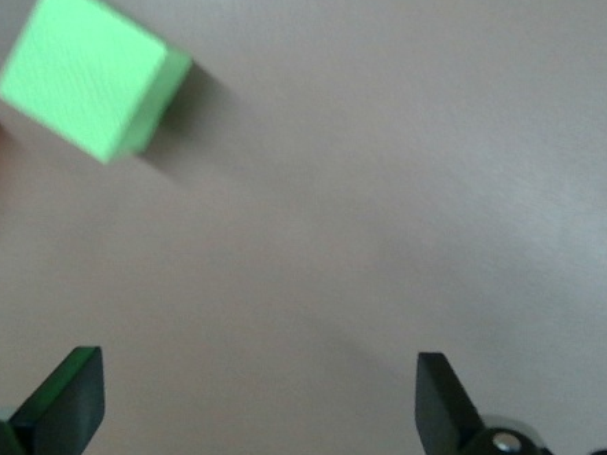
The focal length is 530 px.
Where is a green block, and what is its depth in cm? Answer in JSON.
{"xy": [84, 72], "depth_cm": 24.4}
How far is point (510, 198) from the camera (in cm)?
30.5
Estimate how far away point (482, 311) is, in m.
0.319
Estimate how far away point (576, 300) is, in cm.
31.5
